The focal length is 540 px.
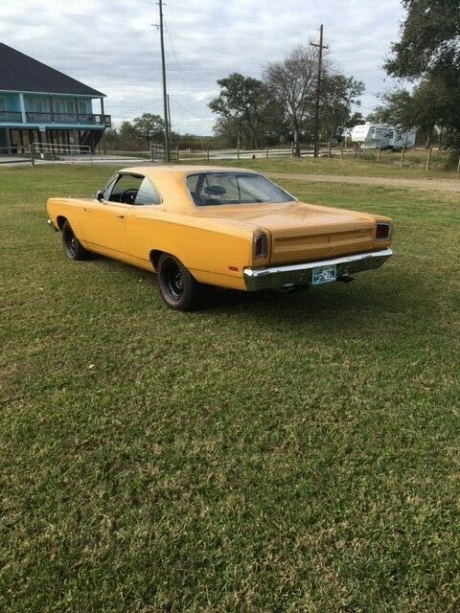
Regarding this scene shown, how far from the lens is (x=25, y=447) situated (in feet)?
9.31

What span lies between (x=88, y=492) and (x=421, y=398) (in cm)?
206

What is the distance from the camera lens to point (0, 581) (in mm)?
2029

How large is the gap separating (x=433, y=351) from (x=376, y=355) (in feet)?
1.46

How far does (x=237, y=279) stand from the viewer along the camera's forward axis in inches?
162

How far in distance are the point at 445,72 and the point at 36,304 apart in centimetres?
2863

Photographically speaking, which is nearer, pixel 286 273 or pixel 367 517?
pixel 367 517

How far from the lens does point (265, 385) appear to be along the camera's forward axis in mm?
3523

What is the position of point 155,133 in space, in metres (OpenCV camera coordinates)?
(-8.72, -20.31, 63.06)

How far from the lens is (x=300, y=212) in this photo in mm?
4859

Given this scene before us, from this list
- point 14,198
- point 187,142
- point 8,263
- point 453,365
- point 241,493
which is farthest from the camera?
point 187,142

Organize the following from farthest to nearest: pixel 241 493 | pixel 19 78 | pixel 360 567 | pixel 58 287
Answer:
pixel 19 78
pixel 58 287
pixel 241 493
pixel 360 567

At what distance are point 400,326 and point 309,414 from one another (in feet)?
5.86

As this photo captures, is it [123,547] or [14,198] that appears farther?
[14,198]

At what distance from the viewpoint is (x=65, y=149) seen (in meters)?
41.6

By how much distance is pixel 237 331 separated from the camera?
4465mm

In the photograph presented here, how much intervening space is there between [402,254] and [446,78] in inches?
969

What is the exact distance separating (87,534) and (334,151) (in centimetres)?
4999

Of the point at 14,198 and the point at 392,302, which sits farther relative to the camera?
the point at 14,198

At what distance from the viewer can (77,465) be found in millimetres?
2693

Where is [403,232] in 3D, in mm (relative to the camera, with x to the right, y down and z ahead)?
(2952, -1261, 9117)

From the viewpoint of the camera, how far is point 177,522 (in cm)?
233

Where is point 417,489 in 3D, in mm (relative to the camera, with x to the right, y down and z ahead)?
(880, 862, 2523)
